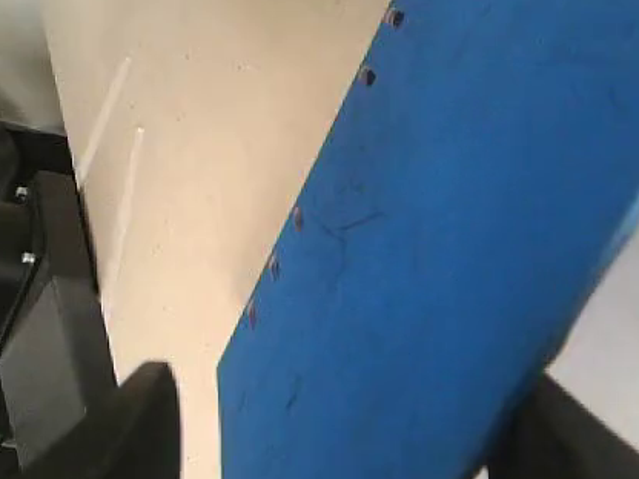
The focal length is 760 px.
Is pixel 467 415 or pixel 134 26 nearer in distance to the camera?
pixel 467 415

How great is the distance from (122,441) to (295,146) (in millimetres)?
217

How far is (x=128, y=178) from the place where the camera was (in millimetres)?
452

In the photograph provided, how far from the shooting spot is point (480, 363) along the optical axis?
112mm

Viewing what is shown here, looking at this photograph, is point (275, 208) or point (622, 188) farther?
point (275, 208)

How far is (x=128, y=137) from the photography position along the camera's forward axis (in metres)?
0.463

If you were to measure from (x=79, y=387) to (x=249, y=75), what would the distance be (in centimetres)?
19.9

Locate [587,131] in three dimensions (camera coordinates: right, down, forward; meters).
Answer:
(0.037, -0.015, 0.104)

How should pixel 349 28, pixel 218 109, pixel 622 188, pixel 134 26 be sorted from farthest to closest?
1. pixel 134 26
2. pixel 218 109
3. pixel 349 28
4. pixel 622 188

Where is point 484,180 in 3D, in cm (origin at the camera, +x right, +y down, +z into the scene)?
(2.7, -1.0, 12.2)

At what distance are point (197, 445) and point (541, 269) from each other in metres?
0.252

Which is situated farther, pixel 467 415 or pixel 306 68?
pixel 306 68

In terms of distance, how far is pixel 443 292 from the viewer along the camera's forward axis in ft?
0.409

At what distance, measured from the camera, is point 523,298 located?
108 mm

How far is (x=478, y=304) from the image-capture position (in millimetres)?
116

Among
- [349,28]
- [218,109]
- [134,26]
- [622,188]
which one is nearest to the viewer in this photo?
[622,188]

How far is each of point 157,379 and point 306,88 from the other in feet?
0.682

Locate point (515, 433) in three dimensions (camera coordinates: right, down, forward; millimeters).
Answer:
(25, 25, 99)

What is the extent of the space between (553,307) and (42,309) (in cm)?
40.8

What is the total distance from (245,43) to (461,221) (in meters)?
0.251

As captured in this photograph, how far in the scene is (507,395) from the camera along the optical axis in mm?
102

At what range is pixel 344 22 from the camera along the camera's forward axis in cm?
28.5

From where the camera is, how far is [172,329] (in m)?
0.369
